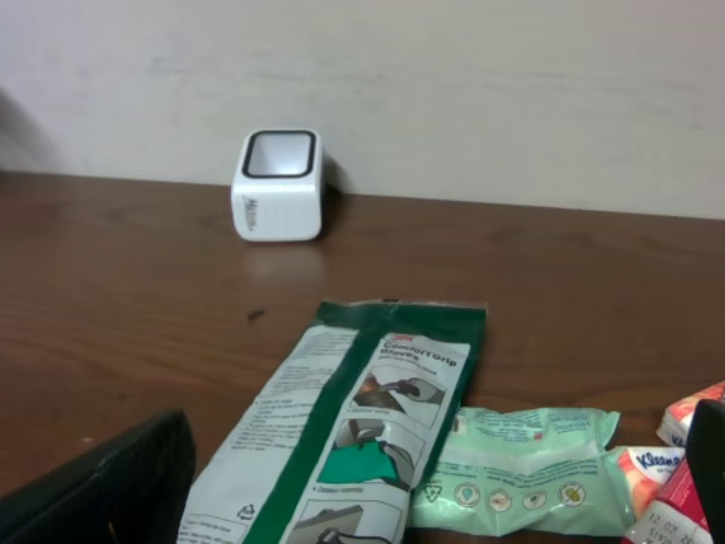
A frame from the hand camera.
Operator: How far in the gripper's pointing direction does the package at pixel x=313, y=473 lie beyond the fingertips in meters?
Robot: 0.111 metres
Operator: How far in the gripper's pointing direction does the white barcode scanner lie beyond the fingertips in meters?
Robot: 0.408 metres
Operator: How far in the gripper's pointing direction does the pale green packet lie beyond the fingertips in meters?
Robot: 0.118 metres
